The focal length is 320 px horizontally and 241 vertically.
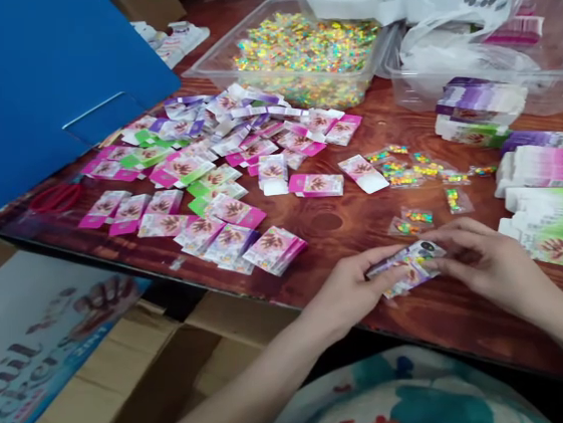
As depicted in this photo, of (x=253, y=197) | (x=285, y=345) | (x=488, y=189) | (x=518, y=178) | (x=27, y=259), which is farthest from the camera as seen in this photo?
(x=27, y=259)

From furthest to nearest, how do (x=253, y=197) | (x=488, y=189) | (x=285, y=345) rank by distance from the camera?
1. (x=253, y=197)
2. (x=488, y=189)
3. (x=285, y=345)

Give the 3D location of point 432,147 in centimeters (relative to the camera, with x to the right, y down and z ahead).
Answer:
(24.9, -13.7, 47.2)

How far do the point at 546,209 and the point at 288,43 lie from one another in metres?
0.606

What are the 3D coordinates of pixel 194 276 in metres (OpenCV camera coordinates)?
(-0.110, 0.106, 0.493)

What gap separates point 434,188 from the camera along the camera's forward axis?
432mm

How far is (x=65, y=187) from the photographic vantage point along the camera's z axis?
2.159 feet

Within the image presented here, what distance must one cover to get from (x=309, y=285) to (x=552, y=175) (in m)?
0.356

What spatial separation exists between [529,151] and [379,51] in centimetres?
31.7

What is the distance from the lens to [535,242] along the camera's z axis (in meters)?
0.356

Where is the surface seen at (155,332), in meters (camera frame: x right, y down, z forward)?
(-0.260, 0.331, 0.859)

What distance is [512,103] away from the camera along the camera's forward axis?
1.126 feet

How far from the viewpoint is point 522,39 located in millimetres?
468

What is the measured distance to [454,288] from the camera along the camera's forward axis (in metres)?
0.373

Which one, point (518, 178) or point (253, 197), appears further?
point (253, 197)

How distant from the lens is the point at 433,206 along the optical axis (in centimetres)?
42.6

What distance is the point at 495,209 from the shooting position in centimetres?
40.0

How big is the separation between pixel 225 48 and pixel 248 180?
0.382m

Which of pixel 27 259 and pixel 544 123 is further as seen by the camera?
pixel 27 259

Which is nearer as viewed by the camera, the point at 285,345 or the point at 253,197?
the point at 285,345

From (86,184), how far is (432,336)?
25.41 inches

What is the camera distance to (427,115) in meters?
0.505

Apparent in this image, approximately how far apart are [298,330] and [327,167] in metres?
0.302
